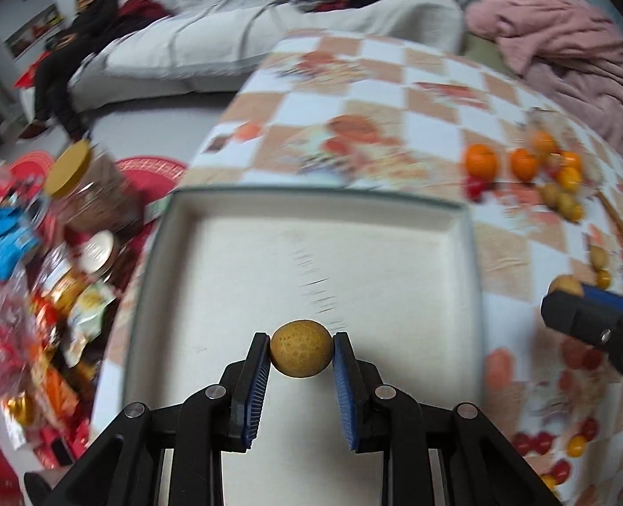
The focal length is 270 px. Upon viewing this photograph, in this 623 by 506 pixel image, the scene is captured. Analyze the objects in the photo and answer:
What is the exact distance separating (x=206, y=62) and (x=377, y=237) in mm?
990

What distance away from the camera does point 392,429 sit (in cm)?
5.9

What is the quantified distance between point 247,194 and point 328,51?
30.7 centimetres

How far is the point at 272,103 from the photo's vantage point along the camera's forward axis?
268mm

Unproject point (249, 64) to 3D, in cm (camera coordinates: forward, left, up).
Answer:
(75.1, 20.4, 65.1)

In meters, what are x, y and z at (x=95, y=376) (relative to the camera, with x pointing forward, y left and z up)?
(0.259, 0.298, -0.165)

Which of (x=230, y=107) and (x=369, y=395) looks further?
(x=230, y=107)

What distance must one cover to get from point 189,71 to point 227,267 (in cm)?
102.6

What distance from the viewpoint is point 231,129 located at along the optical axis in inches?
9.93

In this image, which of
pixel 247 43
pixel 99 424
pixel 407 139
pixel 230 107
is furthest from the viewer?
pixel 247 43

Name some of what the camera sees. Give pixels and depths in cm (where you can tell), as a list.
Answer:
- white tray (473,278)
- brown fruit (301,354): 10.2 cm

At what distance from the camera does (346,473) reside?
0.125 meters

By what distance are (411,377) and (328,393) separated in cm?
5.4

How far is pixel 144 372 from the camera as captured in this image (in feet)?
0.472

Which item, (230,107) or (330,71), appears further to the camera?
(330,71)

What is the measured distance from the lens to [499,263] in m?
0.185

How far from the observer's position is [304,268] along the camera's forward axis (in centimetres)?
18.2

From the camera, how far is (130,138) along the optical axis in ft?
3.627
